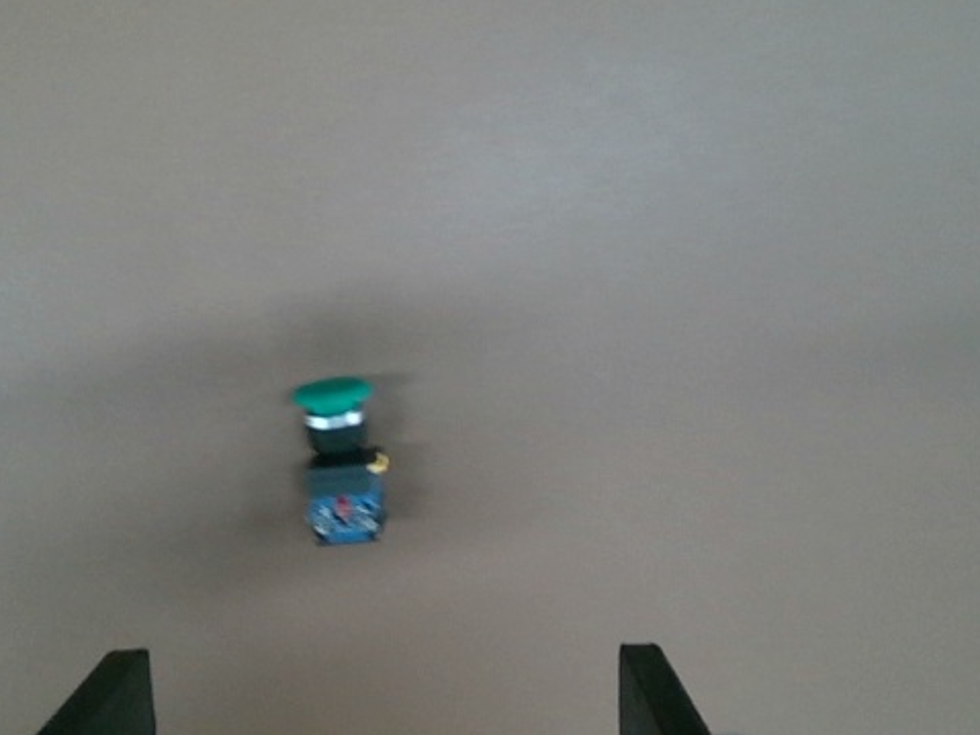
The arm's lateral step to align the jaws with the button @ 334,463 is 0.038 metres to the left.
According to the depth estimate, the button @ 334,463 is 0.387 metres from the camera.
